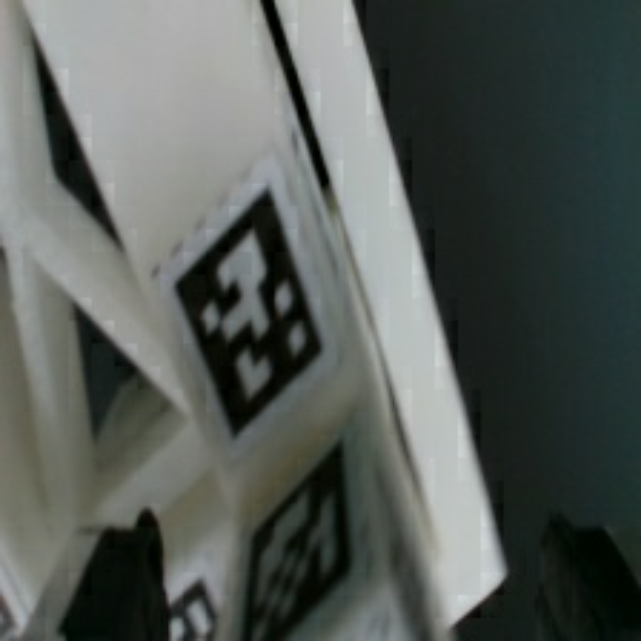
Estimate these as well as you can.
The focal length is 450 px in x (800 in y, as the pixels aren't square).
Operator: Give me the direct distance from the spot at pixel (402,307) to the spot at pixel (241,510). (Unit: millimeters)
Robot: 86 millimeters
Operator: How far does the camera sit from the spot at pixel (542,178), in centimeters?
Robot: 18.3 centimeters
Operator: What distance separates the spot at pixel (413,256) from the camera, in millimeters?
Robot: 157 millimeters
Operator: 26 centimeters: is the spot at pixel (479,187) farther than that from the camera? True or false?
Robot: false
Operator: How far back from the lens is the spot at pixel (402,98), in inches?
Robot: 6.8 inches
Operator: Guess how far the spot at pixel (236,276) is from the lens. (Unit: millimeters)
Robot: 81 millimeters
